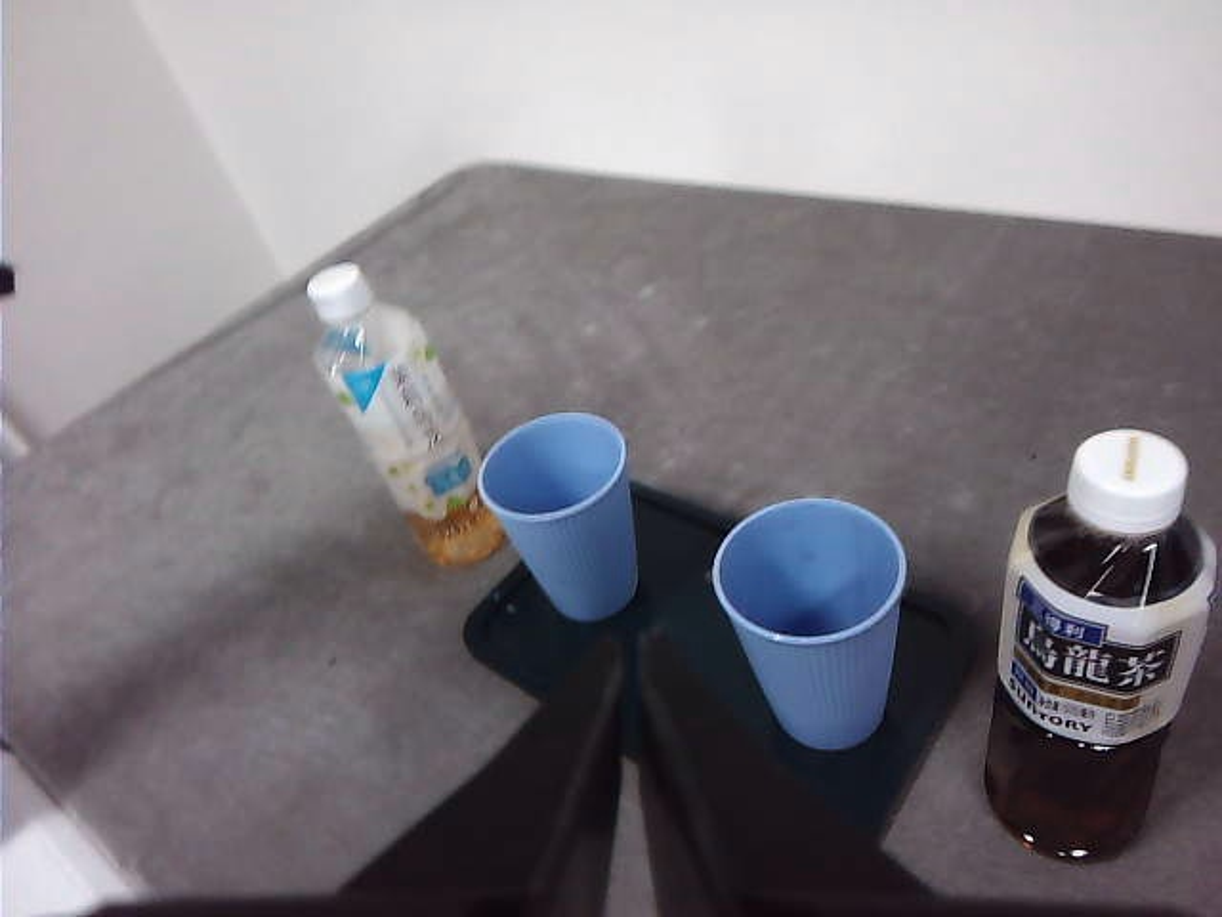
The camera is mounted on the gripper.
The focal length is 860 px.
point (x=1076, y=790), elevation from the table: 2.4 inches
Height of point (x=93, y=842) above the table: 0.0 inches
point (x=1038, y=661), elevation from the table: 5.3 inches
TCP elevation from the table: 12.1 inches
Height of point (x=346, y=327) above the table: 7.3 inches
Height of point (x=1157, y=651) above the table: 6.0 inches
